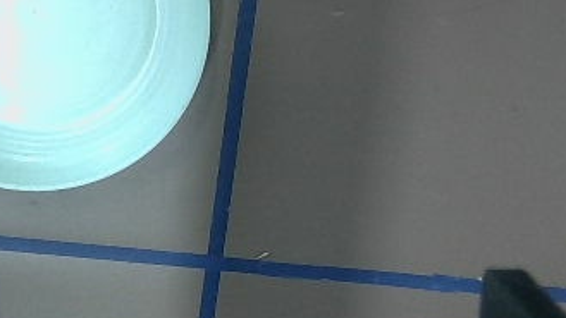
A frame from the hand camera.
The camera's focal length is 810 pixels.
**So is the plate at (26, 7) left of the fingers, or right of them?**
left

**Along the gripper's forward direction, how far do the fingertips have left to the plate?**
0.293 meters

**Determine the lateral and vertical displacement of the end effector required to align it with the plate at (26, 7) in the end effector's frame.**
left: 0.102 meters; up: 0.026 meters

